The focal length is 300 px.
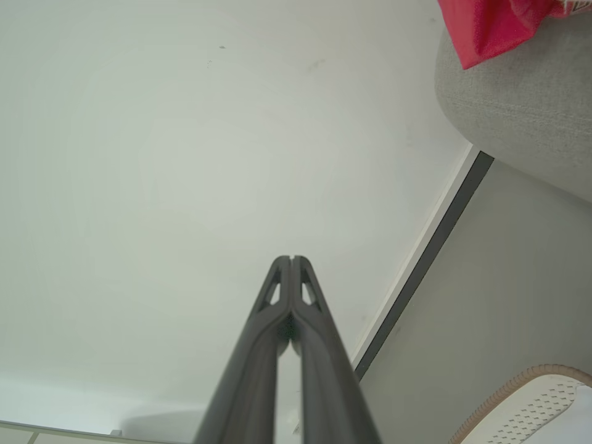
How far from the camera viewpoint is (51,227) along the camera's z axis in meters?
0.642

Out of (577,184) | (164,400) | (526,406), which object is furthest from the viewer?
(164,400)

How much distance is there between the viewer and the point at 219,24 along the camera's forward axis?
513 millimetres

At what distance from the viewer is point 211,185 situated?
63.3cm

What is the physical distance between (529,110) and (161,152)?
22.60 inches

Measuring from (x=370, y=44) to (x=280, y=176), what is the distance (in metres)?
0.285

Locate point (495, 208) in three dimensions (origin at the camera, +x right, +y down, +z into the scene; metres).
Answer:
(0.416, -0.029, 0.625)

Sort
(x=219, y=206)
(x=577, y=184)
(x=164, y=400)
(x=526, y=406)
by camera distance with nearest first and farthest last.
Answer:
(x=577, y=184) → (x=526, y=406) → (x=219, y=206) → (x=164, y=400)

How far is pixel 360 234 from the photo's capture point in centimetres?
71.3

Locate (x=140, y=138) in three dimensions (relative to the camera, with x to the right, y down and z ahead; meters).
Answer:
(-0.295, -0.158, 0.581)

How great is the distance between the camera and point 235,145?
0.602m

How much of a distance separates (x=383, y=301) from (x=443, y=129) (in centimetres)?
45.5

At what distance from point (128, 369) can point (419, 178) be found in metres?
0.953

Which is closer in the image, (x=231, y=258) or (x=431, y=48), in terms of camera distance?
(x=431, y=48)

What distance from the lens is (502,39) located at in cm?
19.8

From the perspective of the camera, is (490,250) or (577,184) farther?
(490,250)

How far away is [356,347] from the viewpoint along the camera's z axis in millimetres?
885

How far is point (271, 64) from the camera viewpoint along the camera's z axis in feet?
1.788

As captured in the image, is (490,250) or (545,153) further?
(490,250)

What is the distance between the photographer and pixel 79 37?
50.3 cm

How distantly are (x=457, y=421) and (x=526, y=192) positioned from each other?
0.473 meters

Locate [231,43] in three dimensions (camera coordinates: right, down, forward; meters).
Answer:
(-0.108, -0.300, 0.526)

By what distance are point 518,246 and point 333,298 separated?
1.409 ft
